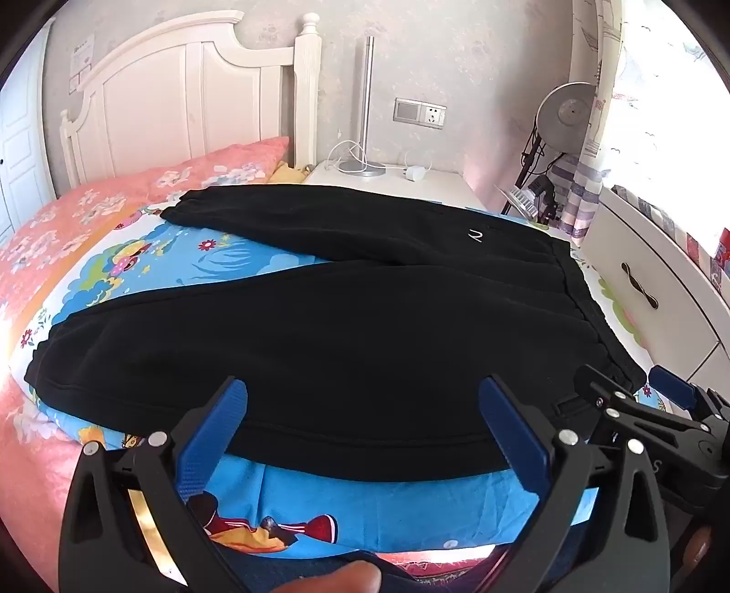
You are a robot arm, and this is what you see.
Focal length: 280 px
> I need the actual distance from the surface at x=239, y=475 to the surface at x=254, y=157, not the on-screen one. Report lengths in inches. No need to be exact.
about 32in
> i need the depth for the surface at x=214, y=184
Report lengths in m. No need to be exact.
about 0.61m
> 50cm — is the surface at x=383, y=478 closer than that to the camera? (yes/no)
yes
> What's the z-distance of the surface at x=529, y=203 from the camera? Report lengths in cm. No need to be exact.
about 67cm
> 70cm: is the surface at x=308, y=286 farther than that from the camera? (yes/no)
no
